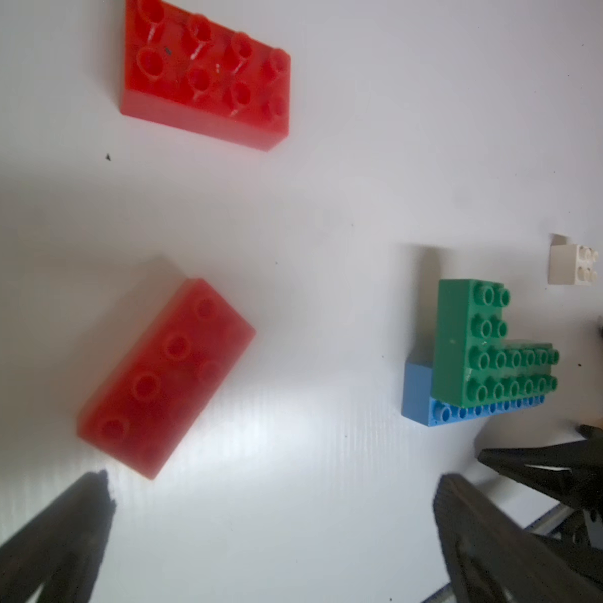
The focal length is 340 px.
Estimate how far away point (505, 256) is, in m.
0.255
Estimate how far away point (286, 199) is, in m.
0.163
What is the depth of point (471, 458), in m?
0.244
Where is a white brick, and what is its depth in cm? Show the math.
Pixel: (573, 265)
Edge pixels: (549, 264), (594, 265)
Size in pixels = sqrt((594 - 549)^2 + (265 - 264)^2) = 45 px
True size: about 3.6 cm
Depth = focal length * true size / size in pixels = 340 * 3.6 / 45 = 27.2 cm
